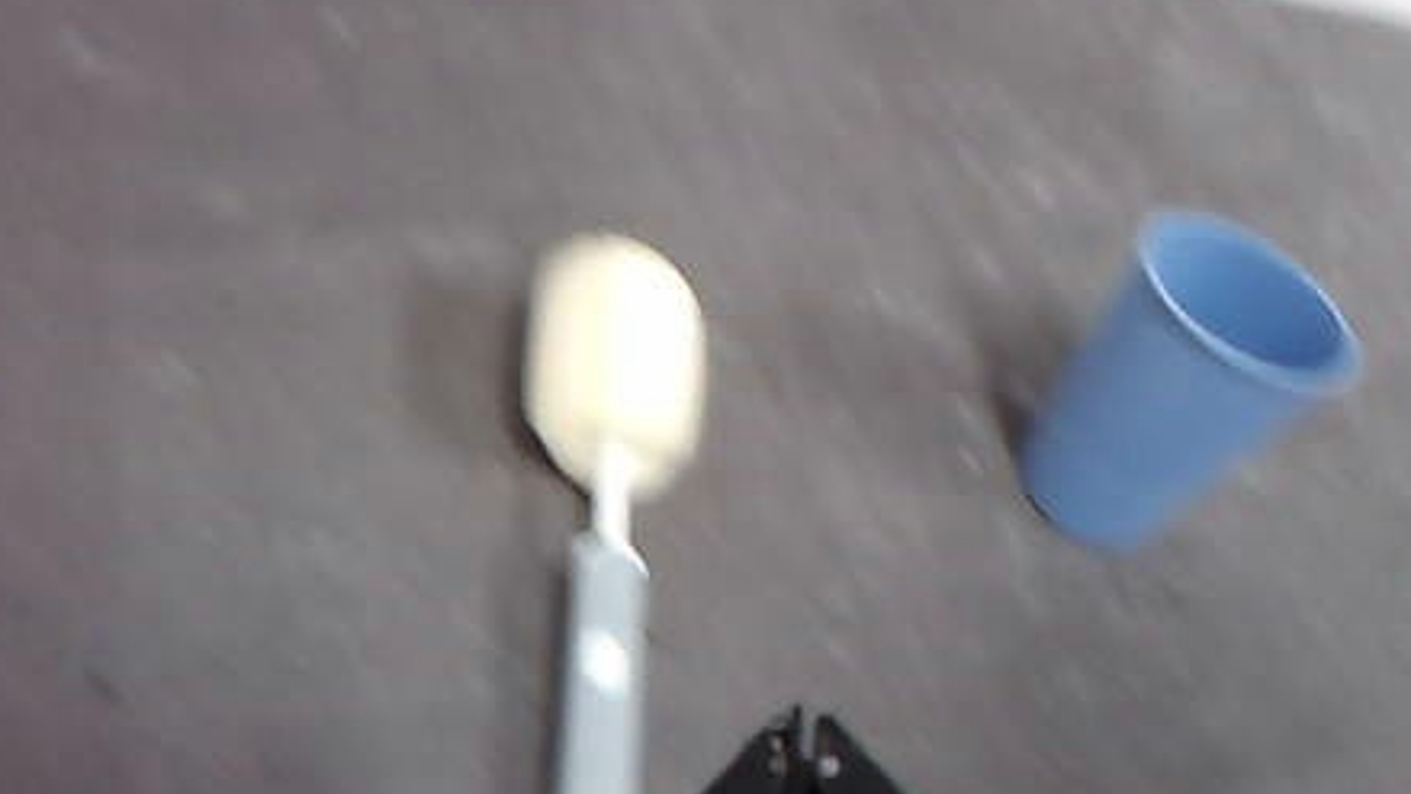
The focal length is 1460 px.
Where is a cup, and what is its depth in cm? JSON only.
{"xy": [1187, 374], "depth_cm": 47.1}
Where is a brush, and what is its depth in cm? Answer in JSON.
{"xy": [609, 541], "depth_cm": 42.7}
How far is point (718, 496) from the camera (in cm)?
48.6
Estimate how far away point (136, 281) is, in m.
0.446
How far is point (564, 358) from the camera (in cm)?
45.1
